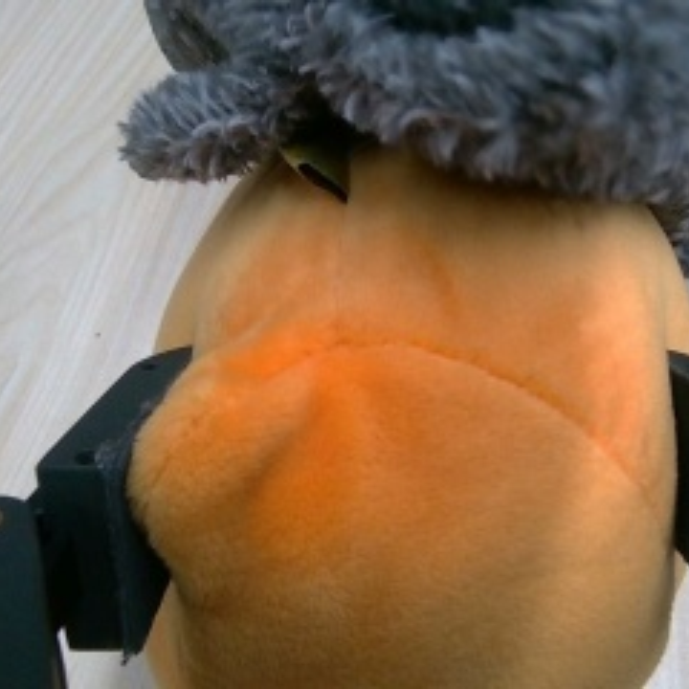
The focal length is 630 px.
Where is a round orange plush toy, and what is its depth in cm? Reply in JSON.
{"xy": [400, 480], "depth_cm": 6.7}
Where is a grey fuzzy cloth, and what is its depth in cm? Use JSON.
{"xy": [515, 113], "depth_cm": 6.9}
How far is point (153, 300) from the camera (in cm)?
22.2
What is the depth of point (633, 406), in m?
0.073
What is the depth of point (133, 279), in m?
0.228
